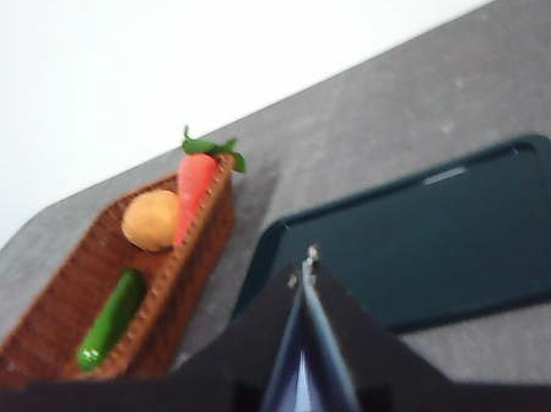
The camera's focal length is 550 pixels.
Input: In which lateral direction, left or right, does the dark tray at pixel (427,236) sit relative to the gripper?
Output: Aligning the TCP with the dark tray at pixel (427,236) requires a shift to the right.
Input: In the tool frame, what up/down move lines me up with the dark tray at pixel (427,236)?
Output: The up/down offset of the dark tray at pixel (427,236) from the tool axis, in the gripper's own frame, is 12.4cm down.
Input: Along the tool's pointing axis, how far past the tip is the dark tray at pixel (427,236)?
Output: In the pointing direction, the distance still to close between the jaws and the dark tray at pixel (427,236) is 26.0cm.
